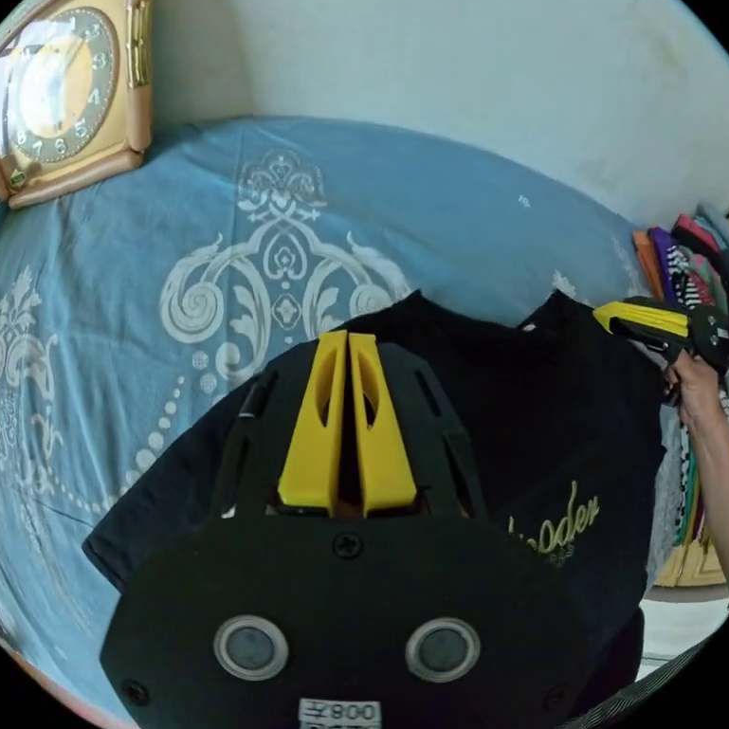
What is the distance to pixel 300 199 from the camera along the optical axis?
0.36 meters

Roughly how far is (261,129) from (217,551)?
65.6 centimetres

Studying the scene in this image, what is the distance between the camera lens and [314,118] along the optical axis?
43.2 centimetres

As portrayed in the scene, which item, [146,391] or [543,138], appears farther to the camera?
[543,138]

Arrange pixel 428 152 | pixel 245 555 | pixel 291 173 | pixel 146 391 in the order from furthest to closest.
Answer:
pixel 428 152 > pixel 291 173 > pixel 146 391 > pixel 245 555

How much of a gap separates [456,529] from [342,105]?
0.72 metres

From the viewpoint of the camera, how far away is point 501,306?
0.40 m

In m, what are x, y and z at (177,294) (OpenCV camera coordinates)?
(-0.246, -0.089, 0.290)

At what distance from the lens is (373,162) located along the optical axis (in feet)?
1.38

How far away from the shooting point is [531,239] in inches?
18.32

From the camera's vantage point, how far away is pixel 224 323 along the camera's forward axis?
0.30 metres

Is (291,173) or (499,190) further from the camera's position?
(499,190)

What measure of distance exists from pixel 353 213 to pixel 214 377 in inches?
12.31

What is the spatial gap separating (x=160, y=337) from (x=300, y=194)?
0.30 metres

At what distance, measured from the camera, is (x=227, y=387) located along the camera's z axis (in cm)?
28.1

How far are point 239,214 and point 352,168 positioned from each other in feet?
0.74

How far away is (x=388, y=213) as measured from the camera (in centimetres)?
39.1

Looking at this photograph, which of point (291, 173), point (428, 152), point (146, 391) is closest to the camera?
point (146, 391)

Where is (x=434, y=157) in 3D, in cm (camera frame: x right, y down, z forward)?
(16.2, -44.6, 46.5)

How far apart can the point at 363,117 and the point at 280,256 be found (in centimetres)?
45.2

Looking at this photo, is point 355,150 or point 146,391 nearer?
point 146,391

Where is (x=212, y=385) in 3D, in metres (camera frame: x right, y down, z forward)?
(-0.174, 0.026, 0.278)

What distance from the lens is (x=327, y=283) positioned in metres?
0.34
